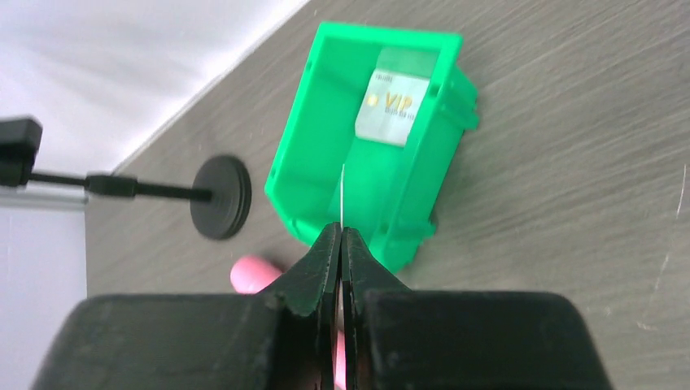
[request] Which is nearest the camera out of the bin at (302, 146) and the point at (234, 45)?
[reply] The bin at (302, 146).
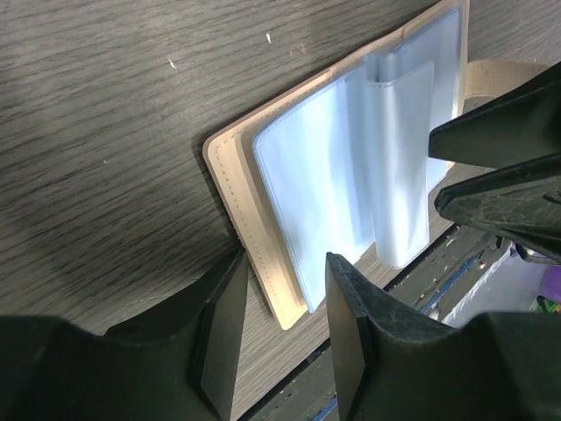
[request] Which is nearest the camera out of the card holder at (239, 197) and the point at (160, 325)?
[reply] The point at (160, 325).
